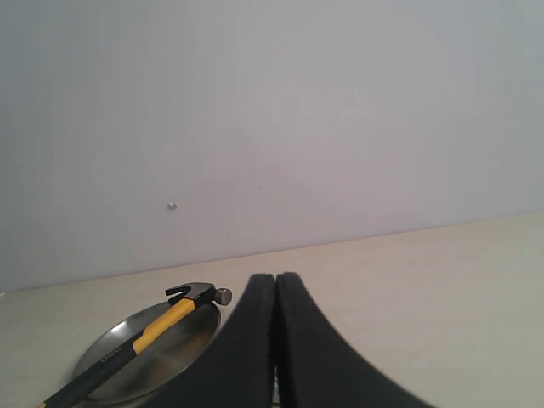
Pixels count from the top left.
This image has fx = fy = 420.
Taking 100 centimeters as the threshold, is the spot at pixel (x=487, y=47) beyond it from the camera? No
Of the spot at pixel (x=212, y=49) and the spot at pixel (x=127, y=230), which has the smaller depth? The spot at pixel (x=212, y=49)
Please compare the spot at pixel (x=477, y=321) and the spot at pixel (x=299, y=107) and say which is nearer to the camera. The spot at pixel (x=477, y=321)
What depth would a depth sensor at the camera report for the spot at pixel (x=461, y=96)? Approximately 59.5 centimeters
Estimate the distance from the camera to the spot at pixel (x=516, y=164). Approximately 61.6 centimeters
How distant is the spot at pixel (x=127, y=230) from the spot at pixel (x=477, y=321)? Approximately 62.8 centimeters
I'm wondering how far the spot at pixel (x=487, y=47) is from the spot at pixel (x=299, y=107). Approximately 26.7 centimeters
